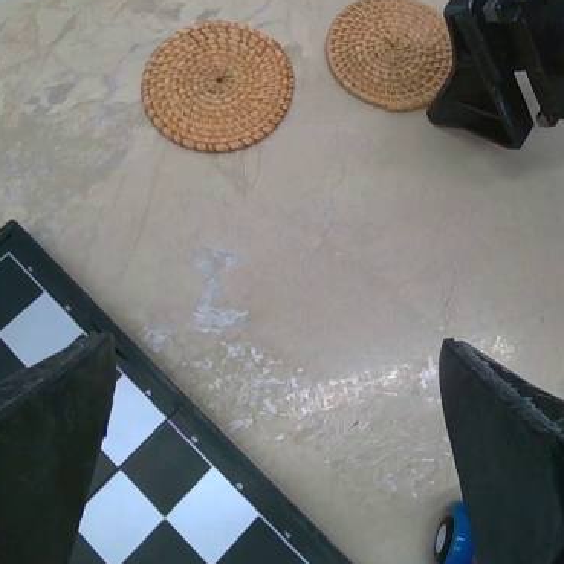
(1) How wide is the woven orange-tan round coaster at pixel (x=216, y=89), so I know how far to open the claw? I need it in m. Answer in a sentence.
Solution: The real width of the woven orange-tan round coaster at pixel (x=216, y=89) is roughly 0.106 meters.
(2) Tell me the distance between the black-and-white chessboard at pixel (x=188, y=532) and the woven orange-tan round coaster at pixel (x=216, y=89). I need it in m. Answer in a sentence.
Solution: The estimated distance from the woven orange-tan round coaster at pixel (x=216, y=89) to the black-and-white chessboard at pixel (x=188, y=532) is 0.283 meters.
